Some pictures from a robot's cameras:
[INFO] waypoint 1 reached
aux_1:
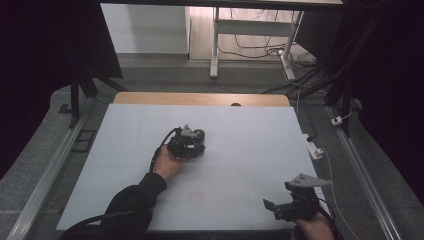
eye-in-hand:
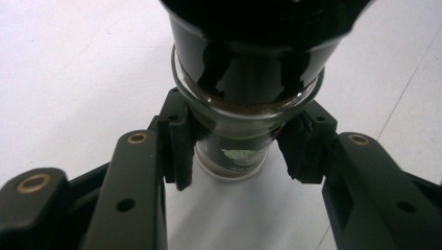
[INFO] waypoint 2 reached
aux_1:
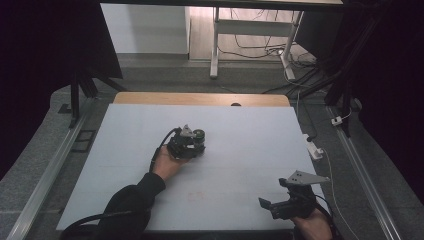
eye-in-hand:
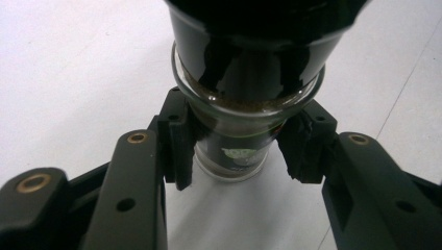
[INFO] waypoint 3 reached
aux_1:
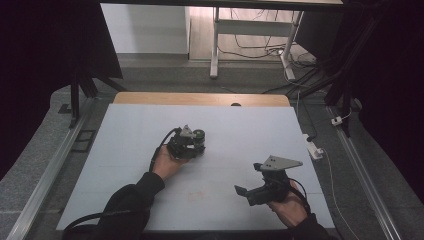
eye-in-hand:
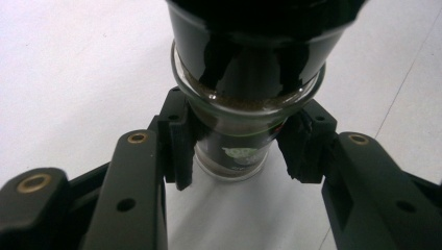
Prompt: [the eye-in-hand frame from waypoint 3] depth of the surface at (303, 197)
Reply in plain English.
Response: The depth of the surface at (303, 197) is 12.0 cm.

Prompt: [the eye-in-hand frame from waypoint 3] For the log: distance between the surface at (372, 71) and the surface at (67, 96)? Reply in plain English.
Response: Taking depth into account, the surface at (372, 71) and the surface at (67, 96) are 20.9 cm apart.

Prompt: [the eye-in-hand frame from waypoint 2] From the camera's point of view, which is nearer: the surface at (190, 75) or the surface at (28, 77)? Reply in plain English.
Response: Between the surface at (190, 75) and the surface at (28, 77), the one closer to the camera is the surface at (190, 75).

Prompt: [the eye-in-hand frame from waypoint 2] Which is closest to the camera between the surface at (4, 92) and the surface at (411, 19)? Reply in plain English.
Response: When the surface at (4, 92) and the surface at (411, 19) are compared by distance to the camera, the closer is the surface at (4, 92).

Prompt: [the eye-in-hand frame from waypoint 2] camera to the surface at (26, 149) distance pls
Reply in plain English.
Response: From the lens, the surface at (26, 149) is about 13.0 cm away.

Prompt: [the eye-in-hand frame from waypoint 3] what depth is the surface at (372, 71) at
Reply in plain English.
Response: The scene depth at the surface at (372, 71) is 16.0 cm.

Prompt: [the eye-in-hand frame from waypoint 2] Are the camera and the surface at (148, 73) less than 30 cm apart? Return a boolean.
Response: True

